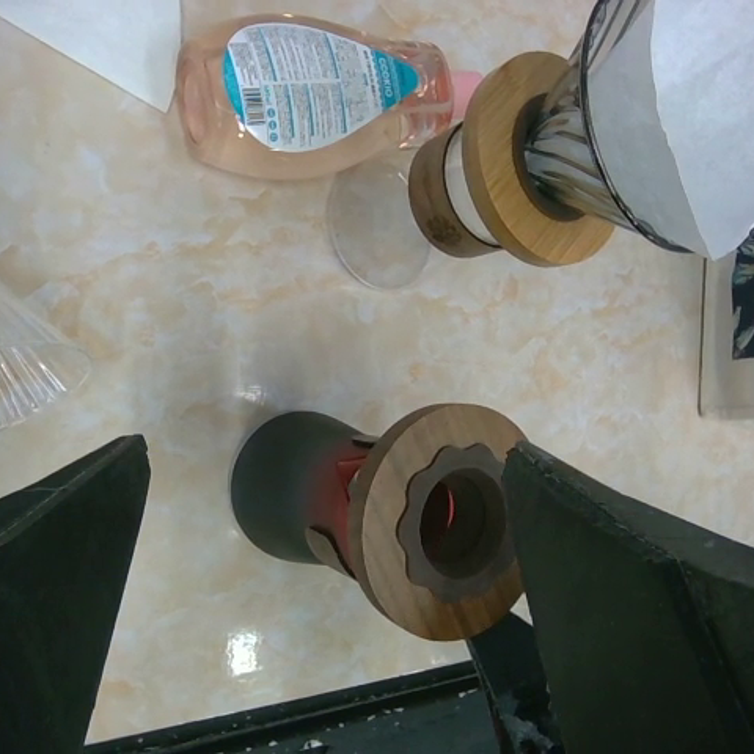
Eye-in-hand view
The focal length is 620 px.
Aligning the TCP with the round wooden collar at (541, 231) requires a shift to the right.
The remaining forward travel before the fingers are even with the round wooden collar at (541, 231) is 15.3 centimetres.
